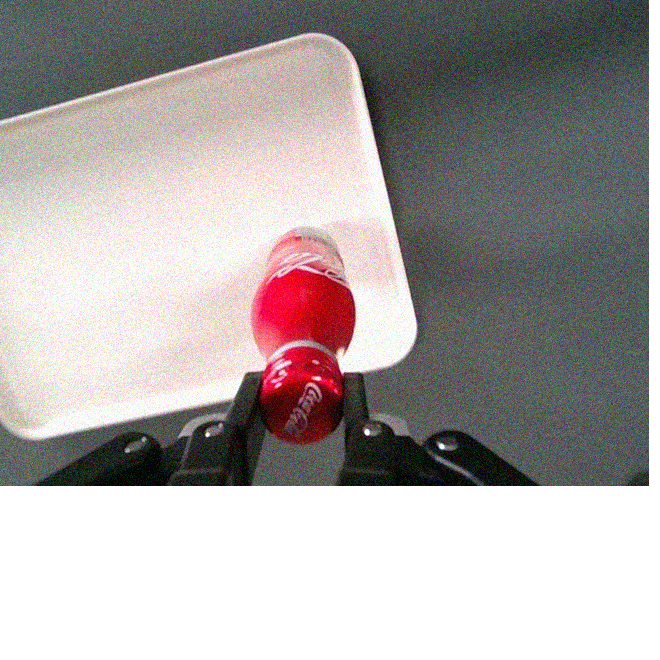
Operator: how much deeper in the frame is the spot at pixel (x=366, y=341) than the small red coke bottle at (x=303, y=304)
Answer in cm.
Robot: 18.0
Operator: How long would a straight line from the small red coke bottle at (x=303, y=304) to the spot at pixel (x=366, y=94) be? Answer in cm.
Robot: 21.0
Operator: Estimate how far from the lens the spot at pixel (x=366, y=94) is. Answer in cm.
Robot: 33.4
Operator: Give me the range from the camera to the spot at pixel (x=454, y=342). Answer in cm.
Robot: 36.4
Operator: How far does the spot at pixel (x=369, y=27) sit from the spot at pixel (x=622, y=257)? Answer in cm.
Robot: 27.3
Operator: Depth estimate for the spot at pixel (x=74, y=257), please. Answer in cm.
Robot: 36.2
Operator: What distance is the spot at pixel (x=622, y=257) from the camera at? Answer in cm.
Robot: 34.7
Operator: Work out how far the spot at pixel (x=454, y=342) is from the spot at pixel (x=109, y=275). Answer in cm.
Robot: 29.8
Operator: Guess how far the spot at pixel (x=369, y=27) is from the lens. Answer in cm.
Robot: 32.7
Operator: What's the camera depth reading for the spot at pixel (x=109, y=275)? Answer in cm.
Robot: 36.3
